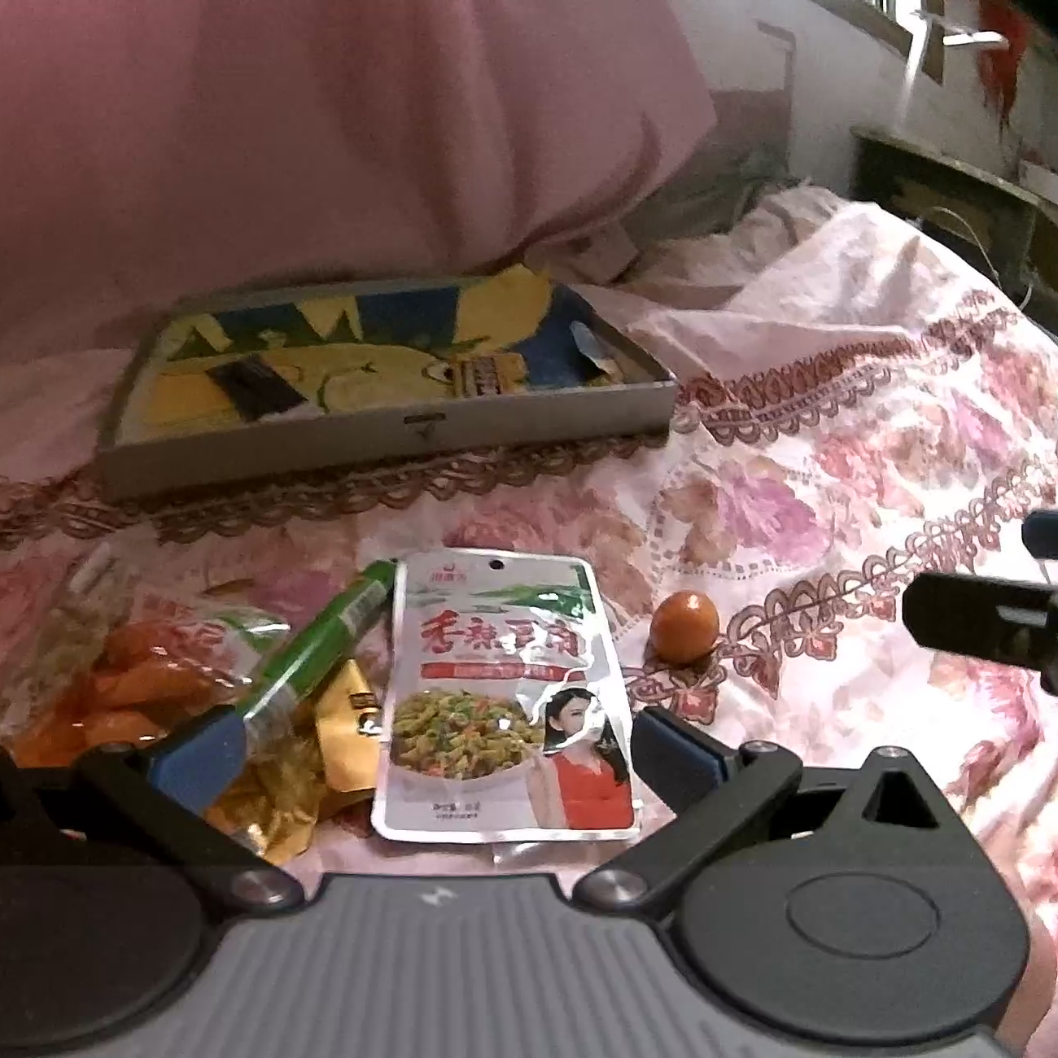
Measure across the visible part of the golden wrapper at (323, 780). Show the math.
True span ≈ 3.5 cm
Edge pixels: (279, 740), (349, 804)
Span in the image = √((349 − 279)² + (804 − 740)²) = 95 px
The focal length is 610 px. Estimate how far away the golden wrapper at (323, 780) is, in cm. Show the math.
Distance = focal length × true span ÷ span in the image = 610 × 3.5 ÷ 95 = 22.5 cm
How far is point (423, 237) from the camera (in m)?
0.537
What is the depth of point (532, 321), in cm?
49.2
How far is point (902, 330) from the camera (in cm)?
44.4
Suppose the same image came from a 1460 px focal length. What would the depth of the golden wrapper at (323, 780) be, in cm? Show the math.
Distance = focal length × true span ÷ span in the image = 1460 × 3.5 ÷ 95 = 53.8 cm
